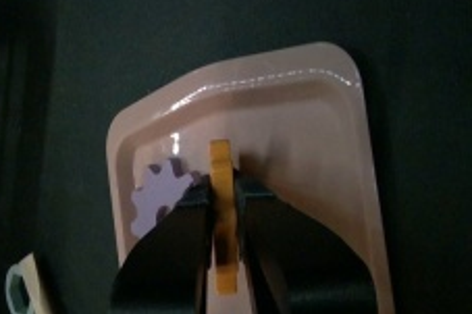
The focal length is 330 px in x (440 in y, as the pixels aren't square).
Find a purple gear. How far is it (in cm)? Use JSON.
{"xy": [156, 196], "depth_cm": 19.7}
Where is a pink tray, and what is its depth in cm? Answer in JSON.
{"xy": [273, 113], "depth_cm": 16.2}
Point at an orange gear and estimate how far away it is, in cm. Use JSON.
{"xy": [217, 217], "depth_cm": 12.7}
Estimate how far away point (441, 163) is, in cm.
12.8
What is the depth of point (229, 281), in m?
0.127
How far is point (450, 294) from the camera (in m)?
0.128
